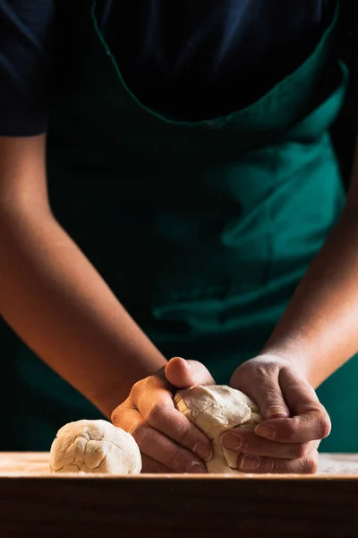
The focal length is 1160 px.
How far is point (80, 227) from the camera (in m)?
1.331
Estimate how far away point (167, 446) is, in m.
0.994
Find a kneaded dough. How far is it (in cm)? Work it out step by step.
Pixel: (94, 449)
Edges: (51, 446), (140, 453)
Size in pixels = sqrt((140 - 51)**2 + (453 - 446)**2) = 89 px
Actual size ~ 7.3 cm
Depth = focal length * actual size / size in pixels = 1160 * 7.3 / 89 = 95.1 cm
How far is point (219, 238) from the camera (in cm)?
131.3
